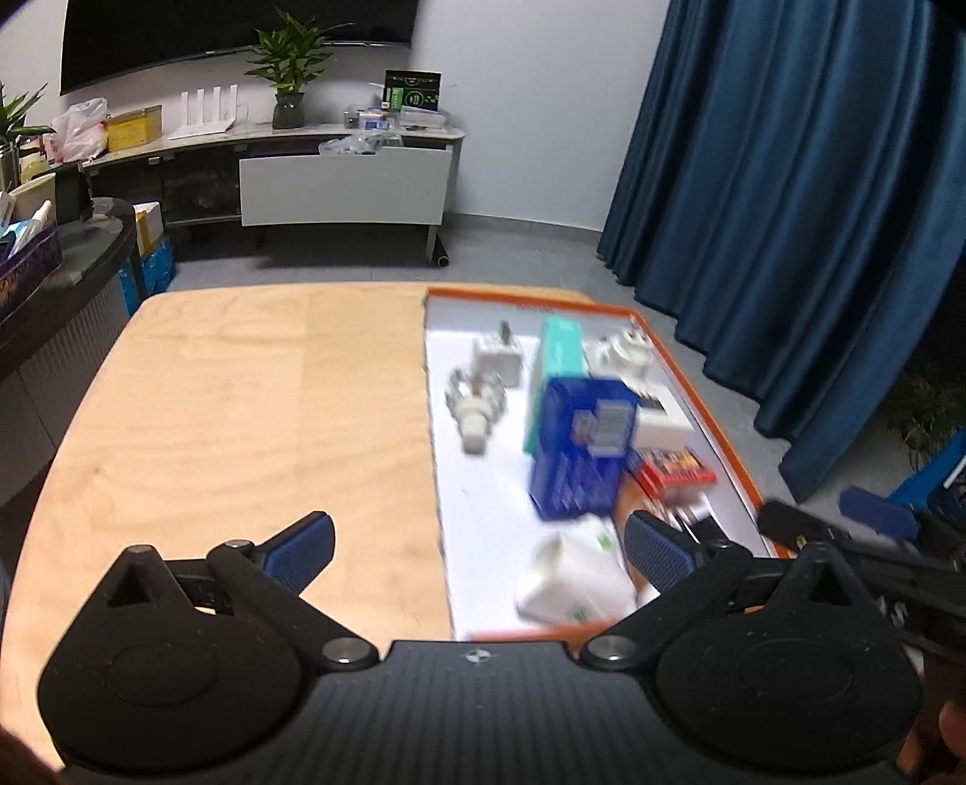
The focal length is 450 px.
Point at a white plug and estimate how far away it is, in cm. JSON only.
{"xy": [498, 352], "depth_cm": 37.8}
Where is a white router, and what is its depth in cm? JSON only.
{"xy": [216, 126], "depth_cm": 106.3}
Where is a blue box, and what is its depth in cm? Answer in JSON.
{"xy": [588, 415], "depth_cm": 28.5}
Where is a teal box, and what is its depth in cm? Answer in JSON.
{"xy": [561, 339], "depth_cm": 35.6}
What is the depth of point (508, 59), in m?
1.232
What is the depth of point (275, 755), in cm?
3.8
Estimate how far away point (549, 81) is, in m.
1.309
